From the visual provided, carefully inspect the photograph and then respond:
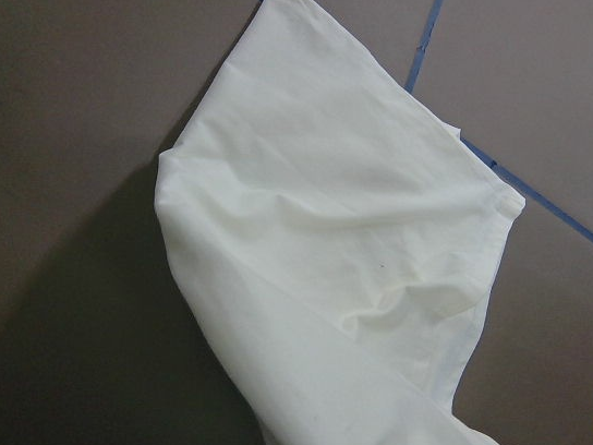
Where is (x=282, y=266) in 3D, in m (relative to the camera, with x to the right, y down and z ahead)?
(-0.011, 0.035, 0.405)

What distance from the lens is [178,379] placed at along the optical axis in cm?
36.0

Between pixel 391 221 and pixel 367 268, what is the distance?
0.049 meters

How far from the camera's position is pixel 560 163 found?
0.581m

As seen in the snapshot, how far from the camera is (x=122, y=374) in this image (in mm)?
344

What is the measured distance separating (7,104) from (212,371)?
0.225 meters

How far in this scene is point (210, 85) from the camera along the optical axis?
386 millimetres

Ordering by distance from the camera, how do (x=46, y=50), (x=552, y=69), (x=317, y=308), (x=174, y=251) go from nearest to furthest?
(x=174, y=251) → (x=46, y=50) → (x=317, y=308) → (x=552, y=69)

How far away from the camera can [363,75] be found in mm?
451

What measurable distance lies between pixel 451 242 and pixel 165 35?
314 millimetres

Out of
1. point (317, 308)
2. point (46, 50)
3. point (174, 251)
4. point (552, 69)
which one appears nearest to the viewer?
point (174, 251)

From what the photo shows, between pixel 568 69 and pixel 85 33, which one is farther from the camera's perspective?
pixel 568 69

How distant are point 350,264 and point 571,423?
342mm

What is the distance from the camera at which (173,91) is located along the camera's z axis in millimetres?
377

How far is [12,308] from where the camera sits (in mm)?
319

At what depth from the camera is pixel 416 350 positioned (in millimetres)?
460

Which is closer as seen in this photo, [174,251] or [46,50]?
[174,251]

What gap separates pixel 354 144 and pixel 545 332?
0.307m

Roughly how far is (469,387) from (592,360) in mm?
199

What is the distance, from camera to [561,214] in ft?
1.885

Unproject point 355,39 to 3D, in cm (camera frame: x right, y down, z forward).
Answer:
(5.3, -16.2, 44.9)

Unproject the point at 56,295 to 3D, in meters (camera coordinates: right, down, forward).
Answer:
(-0.155, 0.047, 0.330)

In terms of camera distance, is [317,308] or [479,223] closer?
[317,308]
